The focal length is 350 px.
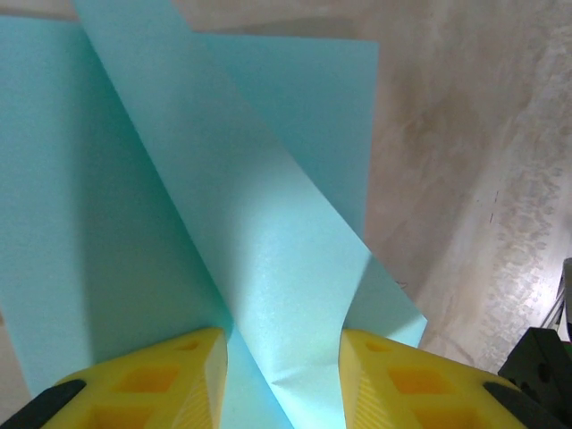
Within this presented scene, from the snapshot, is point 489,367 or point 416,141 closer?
point 416,141

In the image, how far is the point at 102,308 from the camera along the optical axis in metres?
0.070

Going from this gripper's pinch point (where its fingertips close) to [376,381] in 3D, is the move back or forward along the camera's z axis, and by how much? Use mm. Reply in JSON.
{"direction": "back", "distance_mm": 29}

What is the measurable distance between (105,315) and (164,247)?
1.7cm

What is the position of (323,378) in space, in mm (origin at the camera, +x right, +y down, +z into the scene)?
(12, 46, 99)

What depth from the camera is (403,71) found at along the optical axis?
12.4 centimetres

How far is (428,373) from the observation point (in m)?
0.071

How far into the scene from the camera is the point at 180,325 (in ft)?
0.267

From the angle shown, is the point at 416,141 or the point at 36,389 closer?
the point at 36,389

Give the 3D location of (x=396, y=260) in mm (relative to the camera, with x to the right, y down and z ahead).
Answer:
(50, 18, 151)

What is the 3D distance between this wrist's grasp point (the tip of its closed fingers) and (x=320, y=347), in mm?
10

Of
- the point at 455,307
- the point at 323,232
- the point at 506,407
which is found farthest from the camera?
the point at 455,307

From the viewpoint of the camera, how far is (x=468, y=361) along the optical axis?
262mm

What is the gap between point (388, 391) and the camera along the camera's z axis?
0.204ft

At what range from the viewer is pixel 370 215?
13.0cm

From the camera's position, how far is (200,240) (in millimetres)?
78

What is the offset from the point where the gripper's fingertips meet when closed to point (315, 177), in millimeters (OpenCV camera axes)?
(9, -46, 7)

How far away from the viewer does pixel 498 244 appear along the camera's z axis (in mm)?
246

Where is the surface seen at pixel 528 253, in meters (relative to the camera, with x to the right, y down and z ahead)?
(0.227, 0.033, 0.317)

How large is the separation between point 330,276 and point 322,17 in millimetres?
69

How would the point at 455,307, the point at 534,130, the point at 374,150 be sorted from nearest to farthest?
the point at 374,150, the point at 455,307, the point at 534,130

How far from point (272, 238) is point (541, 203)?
1.070ft

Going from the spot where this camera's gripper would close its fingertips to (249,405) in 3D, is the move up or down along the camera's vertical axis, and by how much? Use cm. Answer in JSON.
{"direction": "down", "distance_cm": 2.1}

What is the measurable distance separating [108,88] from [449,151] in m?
0.148

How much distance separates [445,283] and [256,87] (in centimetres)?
16.5

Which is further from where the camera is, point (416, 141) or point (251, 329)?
point (416, 141)
